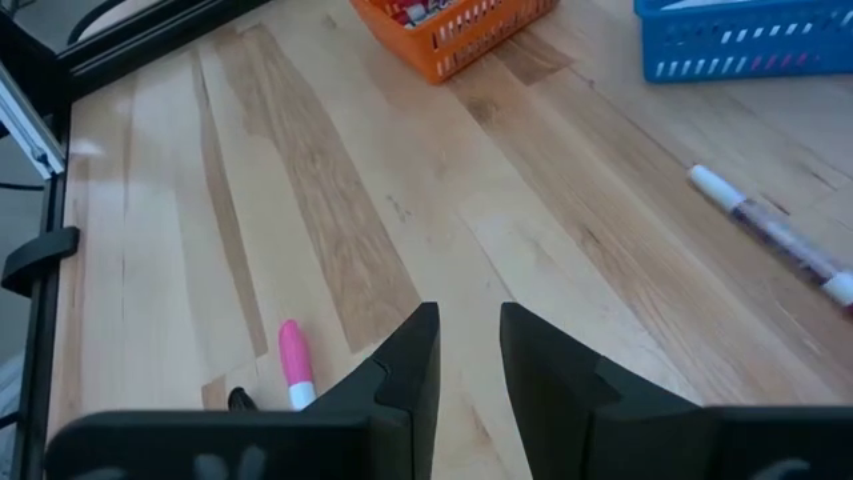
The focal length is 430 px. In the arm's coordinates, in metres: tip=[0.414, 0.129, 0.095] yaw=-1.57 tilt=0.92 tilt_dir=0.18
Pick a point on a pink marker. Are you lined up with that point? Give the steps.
Pink marker: at (291, 340)
Spot straight below the gripper: (504, 401)
Error right in the image ≈ -0.111 m
Error up in the image ≈ 0.034 m
Image right, in the arm's axes = (cos(yaw), sin(yaw)) = (cos(-1.57), sin(-1.57)) = (0.001, -1.000)
Image up, in the arm's axes = (-sin(yaw), cos(yaw)) = (1.000, 0.001)
Move = error right * image right + error up * image up = -0.111 * (0.001, -1.000) + 0.034 * (1.000, 0.001) = (0.034, 0.111) m
Goal = tip + move = (0.414, 0.129) + (0.034, 0.111) = (0.448, 0.240) m
Length of the move = sqrt(0.034^2 + 0.111^2) = 0.116 m
Lined up (within 0.02 m)? 0.116 >= 0.02, so no
